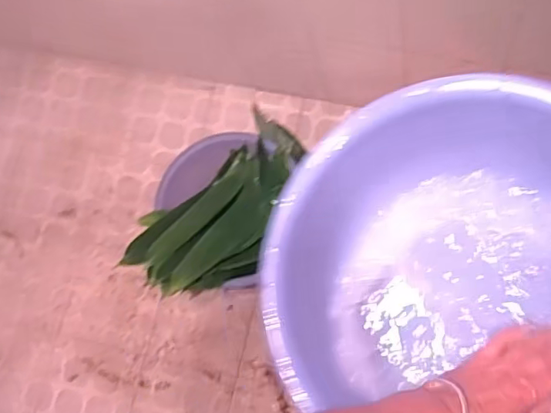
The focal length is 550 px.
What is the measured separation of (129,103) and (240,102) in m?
0.300

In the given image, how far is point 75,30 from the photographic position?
1.550 metres

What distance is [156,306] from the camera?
1.435 meters

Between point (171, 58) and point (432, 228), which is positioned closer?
point (432, 228)

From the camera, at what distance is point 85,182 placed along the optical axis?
1.577 m

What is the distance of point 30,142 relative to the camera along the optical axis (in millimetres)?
1634

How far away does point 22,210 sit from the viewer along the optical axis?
1.612m

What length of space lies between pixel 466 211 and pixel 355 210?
11.2cm

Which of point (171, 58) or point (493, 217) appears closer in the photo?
point (493, 217)

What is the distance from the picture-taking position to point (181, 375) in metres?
1.379

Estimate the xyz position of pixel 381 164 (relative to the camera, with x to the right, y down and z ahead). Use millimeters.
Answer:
(104, -39, 523)

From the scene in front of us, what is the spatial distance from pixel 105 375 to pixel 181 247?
0.425m

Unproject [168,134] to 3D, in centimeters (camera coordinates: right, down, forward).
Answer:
(-26.9, -18.0, 155.0)

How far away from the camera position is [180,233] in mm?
1283

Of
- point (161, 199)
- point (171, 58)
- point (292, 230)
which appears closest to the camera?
point (292, 230)

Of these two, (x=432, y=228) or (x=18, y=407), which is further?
(x=18, y=407)

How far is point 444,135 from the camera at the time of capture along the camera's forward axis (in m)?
0.515

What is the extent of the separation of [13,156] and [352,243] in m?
1.358

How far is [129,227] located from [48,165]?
0.290m

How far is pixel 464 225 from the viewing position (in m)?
0.525

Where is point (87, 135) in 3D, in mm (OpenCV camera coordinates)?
(-484, -175, 1594)

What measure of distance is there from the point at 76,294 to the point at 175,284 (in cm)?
39.8

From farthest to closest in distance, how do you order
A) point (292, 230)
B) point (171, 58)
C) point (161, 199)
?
point (171, 58) → point (161, 199) → point (292, 230)
